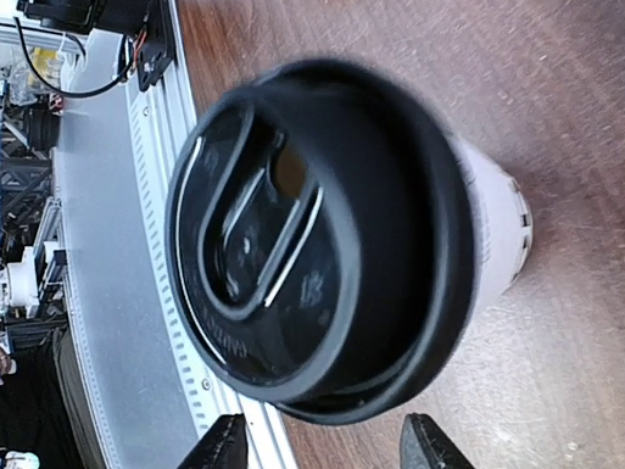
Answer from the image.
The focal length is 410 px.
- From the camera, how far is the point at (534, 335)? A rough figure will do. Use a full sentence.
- Looking through the camera, the point at (534, 335) is about 16 cm away.
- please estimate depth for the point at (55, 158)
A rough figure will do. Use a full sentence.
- Seen from the camera, the point at (55, 158) lies at a depth of 75 cm.
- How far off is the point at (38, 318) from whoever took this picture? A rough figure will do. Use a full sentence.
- In camera coordinates, the point at (38, 318) has a depth of 89 cm.
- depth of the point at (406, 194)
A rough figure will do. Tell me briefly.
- The depth of the point at (406, 194) is 7 cm.
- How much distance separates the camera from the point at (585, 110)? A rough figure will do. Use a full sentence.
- Judging by eye, the point at (585, 110) is 14 cm from the camera.
